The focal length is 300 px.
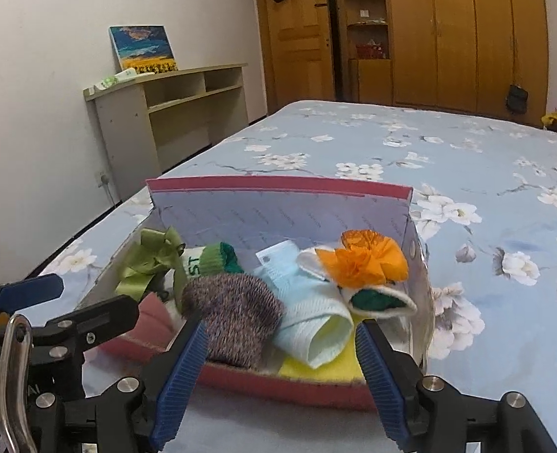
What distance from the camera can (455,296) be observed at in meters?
0.23

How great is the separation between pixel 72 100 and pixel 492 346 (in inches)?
67.70

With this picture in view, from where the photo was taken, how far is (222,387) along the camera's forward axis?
19.0 centimetres

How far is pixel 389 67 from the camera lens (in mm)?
2426

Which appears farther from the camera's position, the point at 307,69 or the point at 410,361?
the point at 307,69

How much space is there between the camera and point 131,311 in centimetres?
13.7

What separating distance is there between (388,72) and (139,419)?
9.960 ft

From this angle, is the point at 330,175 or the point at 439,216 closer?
the point at 439,216

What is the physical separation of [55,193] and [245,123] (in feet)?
4.81

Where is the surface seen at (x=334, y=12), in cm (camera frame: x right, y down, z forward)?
(57.4, -229.7, 259.0)

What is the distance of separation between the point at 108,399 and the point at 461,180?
568 millimetres

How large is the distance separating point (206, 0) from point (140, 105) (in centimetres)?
157.9

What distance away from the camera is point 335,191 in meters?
0.27

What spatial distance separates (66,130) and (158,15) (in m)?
1.06

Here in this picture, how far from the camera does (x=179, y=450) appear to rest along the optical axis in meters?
0.15

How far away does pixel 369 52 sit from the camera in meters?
2.59

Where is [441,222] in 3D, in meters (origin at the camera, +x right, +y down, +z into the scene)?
(0.205, -0.007, 0.340)

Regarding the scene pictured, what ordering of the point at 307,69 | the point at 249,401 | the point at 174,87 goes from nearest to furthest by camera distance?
the point at 249,401 < the point at 174,87 < the point at 307,69

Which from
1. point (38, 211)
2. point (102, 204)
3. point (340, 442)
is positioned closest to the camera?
point (340, 442)

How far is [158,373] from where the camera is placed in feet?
0.25

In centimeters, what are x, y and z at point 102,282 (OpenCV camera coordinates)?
(-16.9, 5.1, 24.9)

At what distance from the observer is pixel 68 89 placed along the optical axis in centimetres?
111.6

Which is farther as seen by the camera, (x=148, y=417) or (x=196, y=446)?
(x=196, y=446)
